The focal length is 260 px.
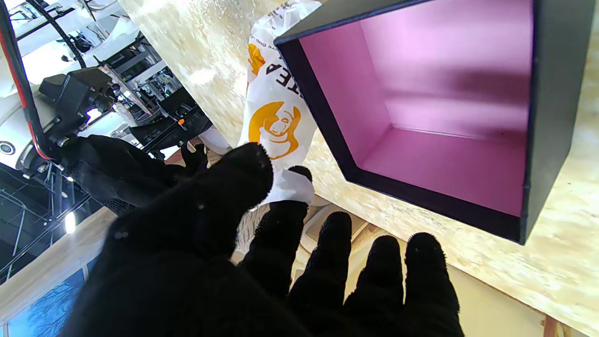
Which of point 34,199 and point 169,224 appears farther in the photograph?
point 34,199

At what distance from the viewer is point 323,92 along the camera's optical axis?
19.5 centimetres

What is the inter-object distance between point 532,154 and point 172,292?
0.128 meters

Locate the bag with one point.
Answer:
[275,113]

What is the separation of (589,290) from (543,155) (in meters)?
0.222

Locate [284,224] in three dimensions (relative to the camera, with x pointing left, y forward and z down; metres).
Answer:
(0.006, 0.119, 0.024)

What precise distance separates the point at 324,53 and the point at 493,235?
9.71 inches

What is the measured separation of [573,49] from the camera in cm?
10.2

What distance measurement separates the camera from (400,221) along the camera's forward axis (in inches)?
14.78

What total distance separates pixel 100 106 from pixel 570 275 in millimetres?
455

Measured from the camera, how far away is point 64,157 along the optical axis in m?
0.232

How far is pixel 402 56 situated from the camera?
192 mm

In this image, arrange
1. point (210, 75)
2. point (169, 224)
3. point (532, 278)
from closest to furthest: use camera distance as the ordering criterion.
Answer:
point (169, 224) → point (532, 278) → point (210, 75)

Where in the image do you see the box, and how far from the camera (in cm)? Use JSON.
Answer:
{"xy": [449, 107], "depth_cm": 19.4}

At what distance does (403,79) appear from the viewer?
207 millimetres

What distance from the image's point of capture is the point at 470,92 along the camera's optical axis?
17.5 centimetres

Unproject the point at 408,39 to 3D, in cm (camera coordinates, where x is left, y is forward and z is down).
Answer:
(-7.9, 18.0, -9.5)

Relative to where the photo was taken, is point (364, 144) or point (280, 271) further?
point (364, 144)

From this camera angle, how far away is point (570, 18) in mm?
91
